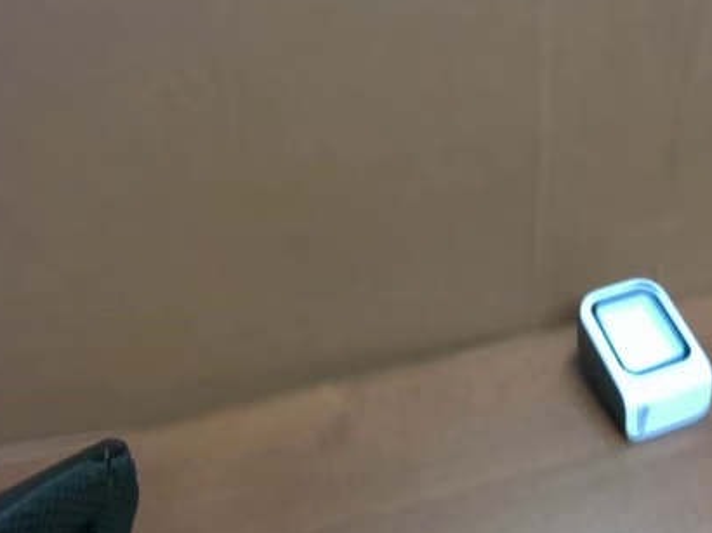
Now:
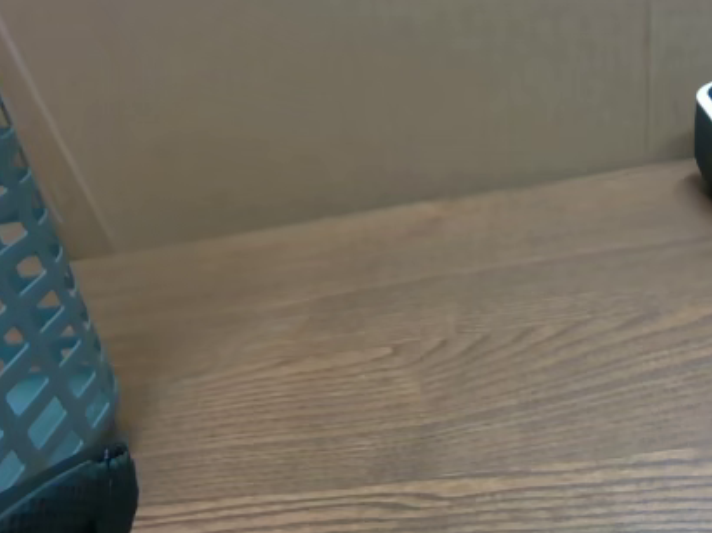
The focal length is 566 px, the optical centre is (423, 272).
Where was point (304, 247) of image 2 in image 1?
[211, 464]
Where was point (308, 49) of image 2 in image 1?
[191, 264]
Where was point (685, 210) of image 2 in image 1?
[573, 412]
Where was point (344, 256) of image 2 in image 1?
[258, 480]
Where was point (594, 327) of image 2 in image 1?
out of view
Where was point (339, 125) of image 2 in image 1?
[231, 324]
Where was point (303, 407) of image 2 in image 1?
out of view
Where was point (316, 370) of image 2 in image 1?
out of view
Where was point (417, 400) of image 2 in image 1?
out of view
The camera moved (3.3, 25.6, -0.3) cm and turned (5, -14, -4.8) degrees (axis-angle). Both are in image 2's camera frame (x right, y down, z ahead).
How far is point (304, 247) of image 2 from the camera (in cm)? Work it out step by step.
In image 1: (211, 464)
Lens distortion: small
Corrected for the turn = (211, 464) rotated by (-5, 14, 4.8) degrees = (337, 495)
Shift in y = 495 - 247 = 248 px
Pixels from centre = 495 - 272 = 223 px
Depth = (focal length · move down - pixels from centre · move ahead) / shift = (566 · 25.6 - 223 · (-0.3)) / 248 = (14489.6 - (-66.9)) / 248 = 14556.5 / 248 = 58.7 cm
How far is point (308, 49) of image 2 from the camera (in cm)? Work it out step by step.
In image 1: (191, 264)
Lens distortion: small
Corrected for the turn = (191, 264) rotated by (-5, 14, 4.8) degrees = (340, 300)
Shift in y = 300 - 49 = 251 px
Pixels from centre = 300 - 272 = 28 px
Depth = (focal length · move down - pixels from centre · move ahead) / shift = (566 · 25.6 - 28 · (-0.3)) / 251 = (14489.6 - (-8.4)) / 251 = 14498 / 251 = 57.8 cm
